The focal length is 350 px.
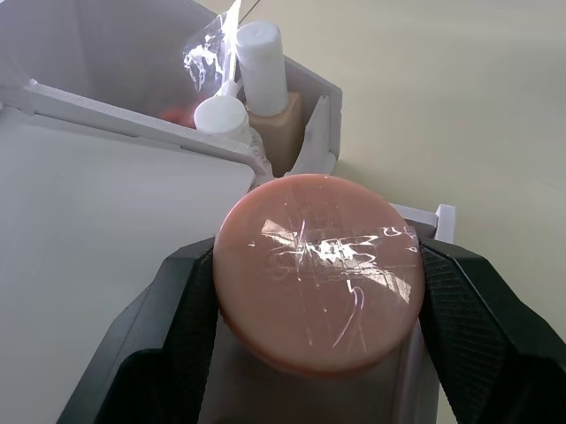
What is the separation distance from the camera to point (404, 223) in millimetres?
90

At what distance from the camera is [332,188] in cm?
9.4

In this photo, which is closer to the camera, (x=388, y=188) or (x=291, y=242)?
(x=291, y=242)

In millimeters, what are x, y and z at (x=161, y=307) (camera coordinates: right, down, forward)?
(-22, 18, 63)

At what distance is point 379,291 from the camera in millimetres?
79

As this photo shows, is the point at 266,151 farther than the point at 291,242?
Yes

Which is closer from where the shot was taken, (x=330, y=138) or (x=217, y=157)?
(x=217, y=157)

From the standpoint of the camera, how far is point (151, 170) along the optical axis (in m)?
0.121

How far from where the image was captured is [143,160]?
0.406ft

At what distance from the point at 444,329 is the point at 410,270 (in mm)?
14

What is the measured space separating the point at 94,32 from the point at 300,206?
228 millimetres

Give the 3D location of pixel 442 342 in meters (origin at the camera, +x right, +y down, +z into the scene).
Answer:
(0.034, 0.029, 0.074)

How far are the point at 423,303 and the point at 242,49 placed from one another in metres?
0.148

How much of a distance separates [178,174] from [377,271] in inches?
2.94

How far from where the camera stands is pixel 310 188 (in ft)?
0.309

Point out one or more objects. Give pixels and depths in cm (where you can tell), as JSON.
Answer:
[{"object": "pink disc", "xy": [318, 265], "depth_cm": 8.2}, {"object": "clear plastic packet", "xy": [207, 53]}]

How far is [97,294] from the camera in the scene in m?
0.095

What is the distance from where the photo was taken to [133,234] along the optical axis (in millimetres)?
106
